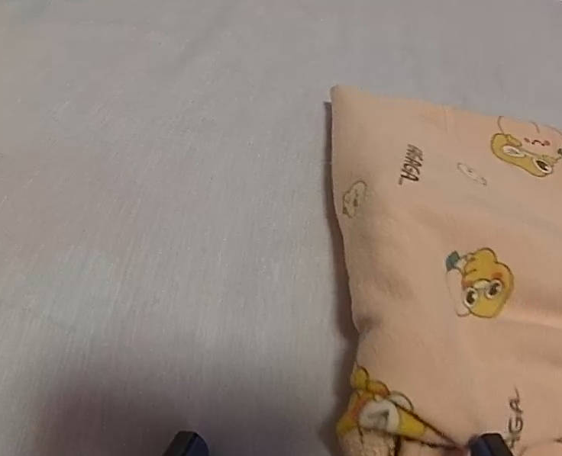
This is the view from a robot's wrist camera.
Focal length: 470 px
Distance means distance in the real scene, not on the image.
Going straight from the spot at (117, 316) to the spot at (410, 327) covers 8.0 centimeters.
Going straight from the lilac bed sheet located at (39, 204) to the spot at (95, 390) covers 6.8 centimeters.
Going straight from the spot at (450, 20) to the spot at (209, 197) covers 22.3 centimeters.
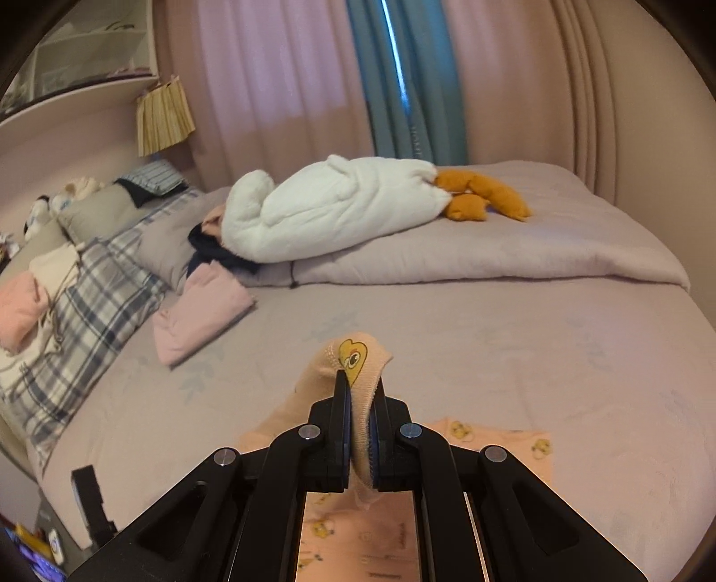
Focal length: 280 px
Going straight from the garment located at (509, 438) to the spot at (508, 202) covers 58.2 centimeters.
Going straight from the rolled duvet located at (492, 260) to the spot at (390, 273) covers 20.8 centimeters.
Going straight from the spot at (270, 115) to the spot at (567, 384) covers 140.2 centimeters.
